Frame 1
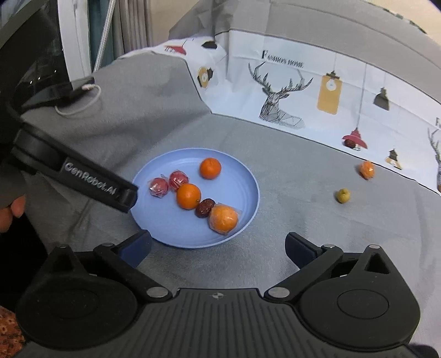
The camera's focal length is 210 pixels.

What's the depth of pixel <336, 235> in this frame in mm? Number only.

282

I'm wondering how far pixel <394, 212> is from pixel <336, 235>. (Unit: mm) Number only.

183

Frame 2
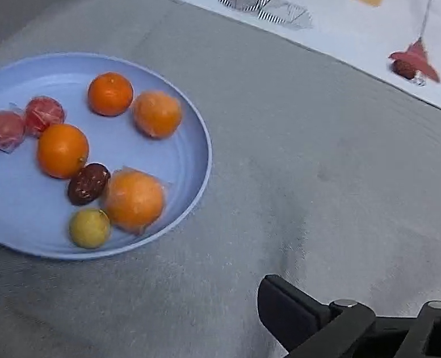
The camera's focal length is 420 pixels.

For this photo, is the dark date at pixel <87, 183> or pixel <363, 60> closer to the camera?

dark date at pixel <87, 183>

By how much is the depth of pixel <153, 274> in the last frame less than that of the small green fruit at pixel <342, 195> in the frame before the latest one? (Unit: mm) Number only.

62

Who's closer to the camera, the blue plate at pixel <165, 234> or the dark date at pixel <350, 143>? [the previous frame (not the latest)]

blue plate

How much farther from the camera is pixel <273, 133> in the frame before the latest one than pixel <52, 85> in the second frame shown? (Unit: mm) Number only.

144

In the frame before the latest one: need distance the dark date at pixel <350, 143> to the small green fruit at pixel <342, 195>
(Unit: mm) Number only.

214

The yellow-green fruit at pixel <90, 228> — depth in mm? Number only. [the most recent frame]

251

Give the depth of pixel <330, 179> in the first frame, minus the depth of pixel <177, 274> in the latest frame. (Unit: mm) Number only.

106

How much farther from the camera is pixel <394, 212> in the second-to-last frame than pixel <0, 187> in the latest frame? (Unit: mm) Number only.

43

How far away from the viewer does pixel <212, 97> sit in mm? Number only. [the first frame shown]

540

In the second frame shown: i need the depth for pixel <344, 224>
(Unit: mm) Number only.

329

